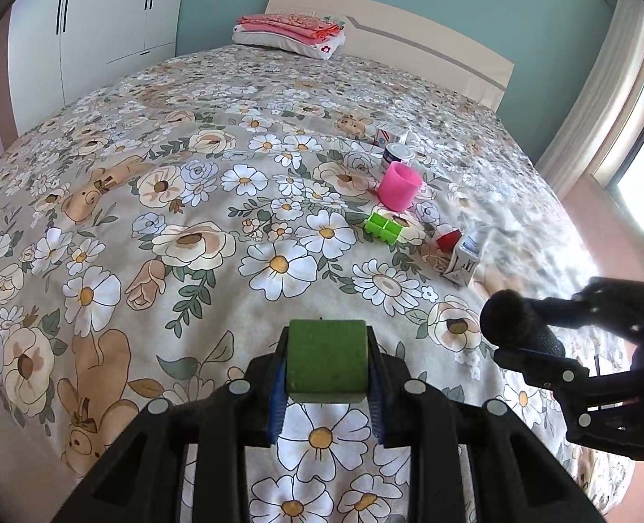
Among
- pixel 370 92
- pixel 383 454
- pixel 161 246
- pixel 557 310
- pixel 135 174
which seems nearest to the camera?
pixel 557 310

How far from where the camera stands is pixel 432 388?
0.245 ft

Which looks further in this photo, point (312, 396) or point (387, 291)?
point (387, 291)

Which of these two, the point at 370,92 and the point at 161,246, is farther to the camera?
the point at 370,92

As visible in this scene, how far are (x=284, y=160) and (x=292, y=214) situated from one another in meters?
0.121

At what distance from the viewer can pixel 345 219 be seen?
0.350m

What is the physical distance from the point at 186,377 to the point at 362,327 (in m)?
0.171

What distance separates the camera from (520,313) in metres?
0.123

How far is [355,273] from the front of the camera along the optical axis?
0.976 feet

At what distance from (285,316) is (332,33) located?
1710 mm

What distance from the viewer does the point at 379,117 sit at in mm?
689

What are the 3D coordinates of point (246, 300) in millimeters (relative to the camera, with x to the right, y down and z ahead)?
(-69, 36, 244)

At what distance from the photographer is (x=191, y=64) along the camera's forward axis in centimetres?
84.2

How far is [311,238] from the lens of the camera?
315 mm

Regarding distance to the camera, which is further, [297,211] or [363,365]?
[297,211]

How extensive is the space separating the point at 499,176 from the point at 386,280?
62.6 centimetres

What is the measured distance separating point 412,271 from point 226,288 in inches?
8.35

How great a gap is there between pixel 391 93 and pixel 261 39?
91.8 cm

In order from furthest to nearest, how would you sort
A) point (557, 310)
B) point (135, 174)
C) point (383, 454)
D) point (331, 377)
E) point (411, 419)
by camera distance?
point (135, 174) → point (383, 454) → point (557, 310) → point (331, 377) → point (411, 419)

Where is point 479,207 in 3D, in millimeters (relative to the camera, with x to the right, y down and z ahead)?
(315, -110, 479)

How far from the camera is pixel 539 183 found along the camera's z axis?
2.538 ft

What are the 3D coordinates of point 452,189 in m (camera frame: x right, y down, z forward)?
(0.252, -0.140, 0.476)

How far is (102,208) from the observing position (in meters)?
0.271
